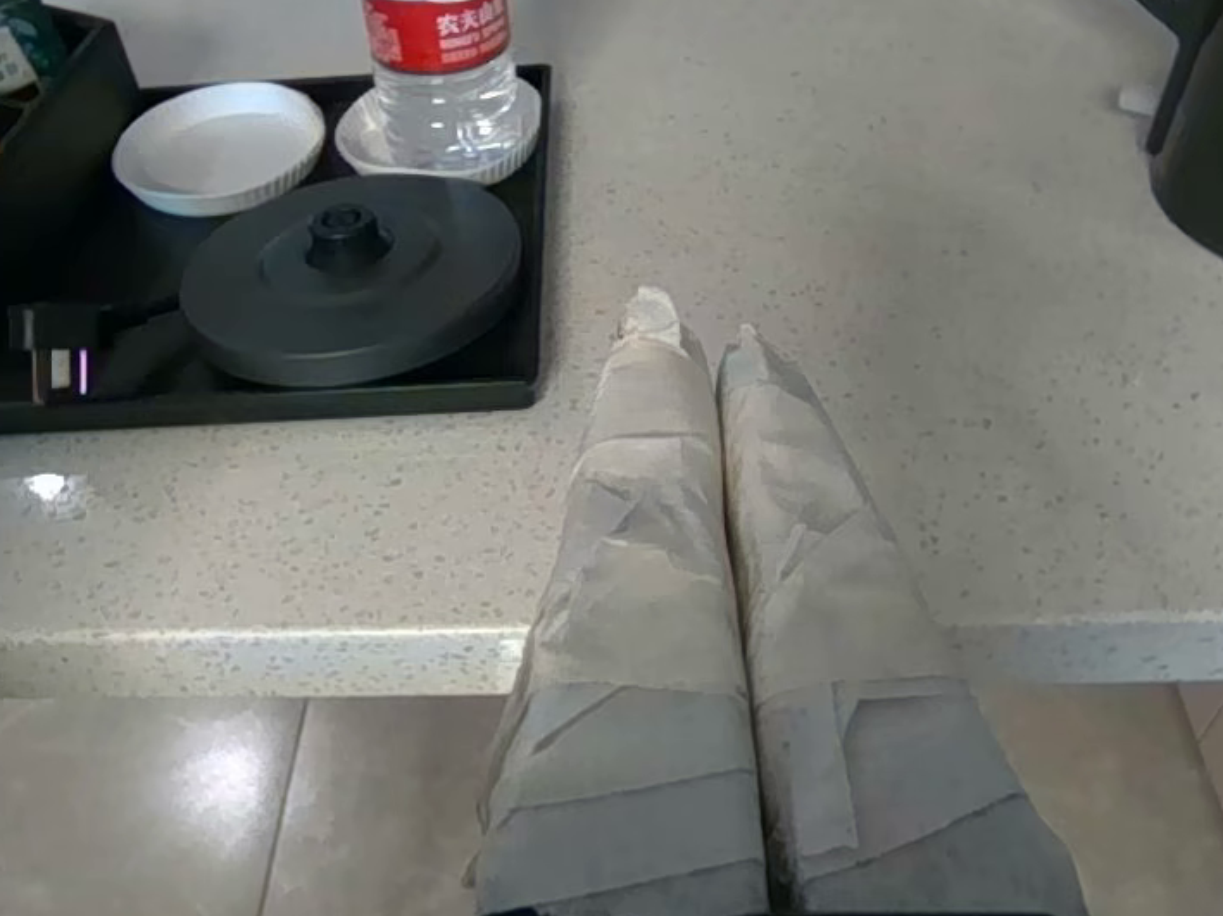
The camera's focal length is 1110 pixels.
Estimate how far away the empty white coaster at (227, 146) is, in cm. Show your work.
True span ≈ 9.5 cm
Edges: (120, 183), (323, 115)
Span in the image = √((323 - 120)² + (183 - 115)²) = 214 px
Distance = focal length × true span / span in the image = 1110 × 9.5 / 214 = 49.3 cm
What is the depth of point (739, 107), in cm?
53.7
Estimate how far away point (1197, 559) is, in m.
0.35
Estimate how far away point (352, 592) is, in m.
0.35
